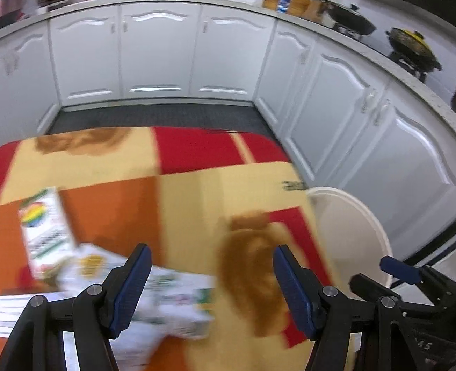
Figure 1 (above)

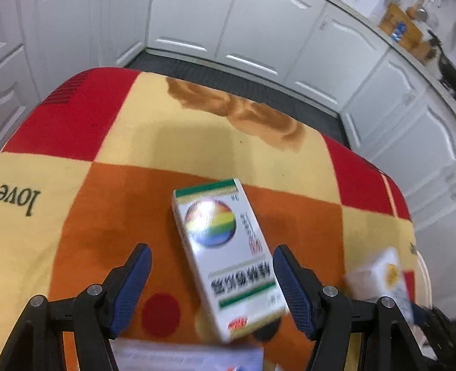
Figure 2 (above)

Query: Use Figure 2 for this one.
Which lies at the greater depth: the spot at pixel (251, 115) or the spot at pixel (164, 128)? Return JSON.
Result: {"estimate": "spot at pixel (251, 115)"}
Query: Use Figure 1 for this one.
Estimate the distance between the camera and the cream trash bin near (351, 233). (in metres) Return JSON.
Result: {"estimate_m": 0.446}
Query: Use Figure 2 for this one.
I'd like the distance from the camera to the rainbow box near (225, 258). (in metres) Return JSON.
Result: {"estimate_m": 0.129}
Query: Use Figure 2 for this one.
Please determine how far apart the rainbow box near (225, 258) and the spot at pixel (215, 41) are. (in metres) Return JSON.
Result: {"estimate_m": 1.298}
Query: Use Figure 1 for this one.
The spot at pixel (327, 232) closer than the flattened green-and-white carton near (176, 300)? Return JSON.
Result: {"estimate": false}
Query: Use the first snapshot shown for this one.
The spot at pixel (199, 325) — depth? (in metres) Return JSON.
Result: {"estimate_m": 0.130}
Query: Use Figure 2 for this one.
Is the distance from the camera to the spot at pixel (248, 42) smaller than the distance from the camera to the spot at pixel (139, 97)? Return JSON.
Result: {"estimate": false}
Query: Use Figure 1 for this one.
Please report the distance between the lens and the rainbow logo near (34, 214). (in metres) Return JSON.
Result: {"estimate_m": 0.159}
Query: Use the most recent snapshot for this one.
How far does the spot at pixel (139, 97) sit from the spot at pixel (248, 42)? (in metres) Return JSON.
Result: {"estimate_m": 1.134}
